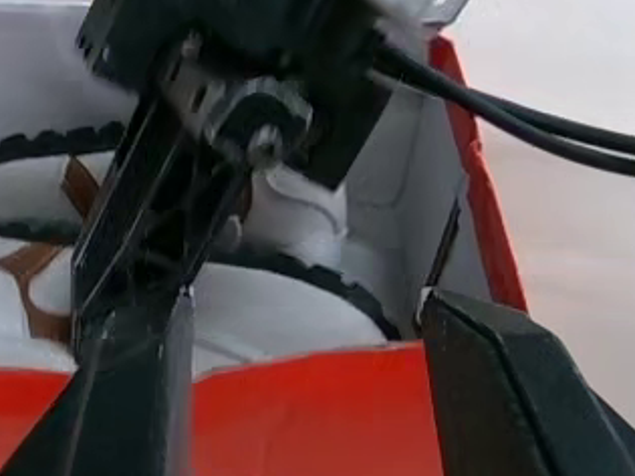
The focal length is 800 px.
deeper object, the spot at pixel (x=299, y=267) vs the spot at pixel (x=317, y=47):
The spot at pixel (x=299, y=267).
line length the spot at pixel (x=301, y=438) to the spot at pixel (x=234, y=158):
7.7 cm.
the spot at pixel (x=418, y=277) range from camera:
27.6 cm.
distance camera to the spot at pixel (x=204, y=188):
18.1 cm.
spatial distance the spot at pixel (x=299, y=267) to the spot at pixel (x=214, y=176):
5.9 cm.
